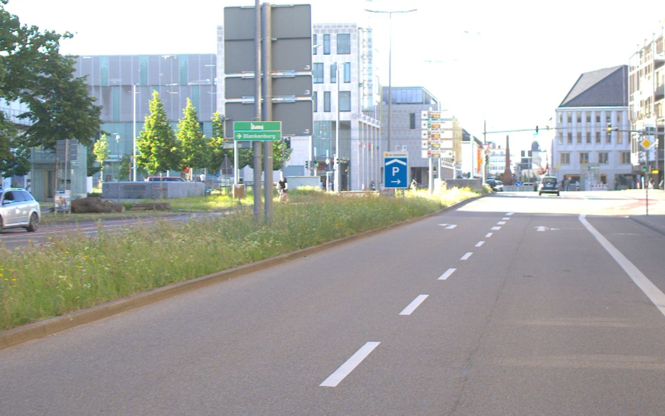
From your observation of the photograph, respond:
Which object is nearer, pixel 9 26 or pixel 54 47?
pixel 54 47

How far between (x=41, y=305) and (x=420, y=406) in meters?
5.55

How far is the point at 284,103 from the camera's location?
33.3m

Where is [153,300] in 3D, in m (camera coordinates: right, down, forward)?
(-2.02, 1.04, 16.96)

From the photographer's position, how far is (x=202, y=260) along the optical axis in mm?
20842

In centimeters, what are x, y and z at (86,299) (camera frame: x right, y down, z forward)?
(-253, 94, 1543)

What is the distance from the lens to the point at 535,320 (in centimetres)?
1642

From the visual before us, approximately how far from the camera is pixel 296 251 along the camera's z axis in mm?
26884

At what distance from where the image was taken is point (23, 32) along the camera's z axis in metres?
66.7

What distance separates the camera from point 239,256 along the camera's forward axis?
2335cm

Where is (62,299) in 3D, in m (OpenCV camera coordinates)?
(-2.69, 0.91, 14.92)

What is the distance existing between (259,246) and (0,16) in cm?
4301

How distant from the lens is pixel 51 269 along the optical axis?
16.5 m

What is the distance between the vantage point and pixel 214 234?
27.1 meters

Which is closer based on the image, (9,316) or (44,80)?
(9,316)

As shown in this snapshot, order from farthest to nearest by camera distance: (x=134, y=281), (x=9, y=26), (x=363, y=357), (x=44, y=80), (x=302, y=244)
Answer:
(x=9, y=26) > (x=44, y=80) > (x=302, y=244) > (x=134, y=281) > (x=363, y=357)

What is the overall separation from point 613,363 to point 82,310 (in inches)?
213

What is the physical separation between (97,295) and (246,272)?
6620 mm

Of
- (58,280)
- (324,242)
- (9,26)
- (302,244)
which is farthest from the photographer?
(9,26)

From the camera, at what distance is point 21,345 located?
1278 centimetres

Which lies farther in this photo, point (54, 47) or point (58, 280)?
point (54, 47)

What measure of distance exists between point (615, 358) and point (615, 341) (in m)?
1.36

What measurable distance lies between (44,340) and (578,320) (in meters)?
6.12
